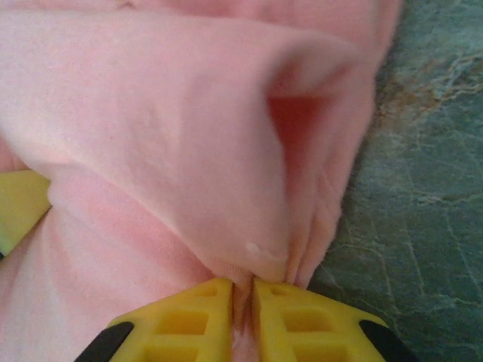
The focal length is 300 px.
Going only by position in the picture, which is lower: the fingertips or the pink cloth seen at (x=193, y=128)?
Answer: the fingertips
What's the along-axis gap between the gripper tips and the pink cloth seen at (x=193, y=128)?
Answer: 0.016 meters
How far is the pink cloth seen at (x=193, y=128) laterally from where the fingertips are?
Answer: 0.015 meters to the left
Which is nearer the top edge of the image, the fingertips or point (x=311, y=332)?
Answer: the fingertips
